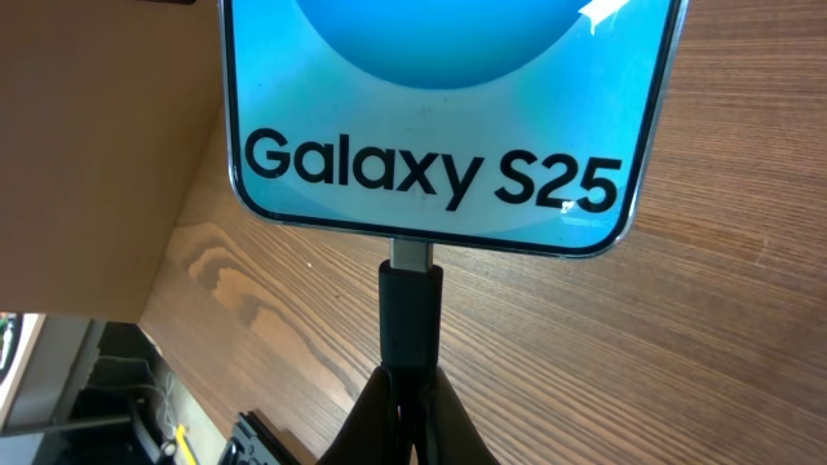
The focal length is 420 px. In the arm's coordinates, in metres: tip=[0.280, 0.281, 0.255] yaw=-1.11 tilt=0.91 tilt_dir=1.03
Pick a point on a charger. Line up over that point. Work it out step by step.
Charger: pixel (410, 304)
Where the gripper would land: (618, 369)
Error right in the image ≈ 0.009 m, after correcting for the viewing angle (in raw pixels, the point is left of the landing spot)
Error up in the image ≈ 0.017 m
Image right, in the arm's axes = (cos(yaw), sin(yaw)) = (cos(-1.11), sin(-1.11)) = (0.445, -0.896)
Image up, in the arm's axes = (-sin(yaw), cos(yaw)) = (0.896, 0.445)
Move = error right × image right + error up × image up = 0.009 × (0.445, -0.896) + 0.017 × (0.896, 0.445) = (0.019, 0.000) m
New position = tip + move = (0.280, 0.281) + (0.019, 0.000) = (0.299, 0.281) m
Distance to move = √(0.019² + 0.000²) = 0.019 m
Lined up before the move (within 0.02 m)? 0.019 < 0.02, so yes
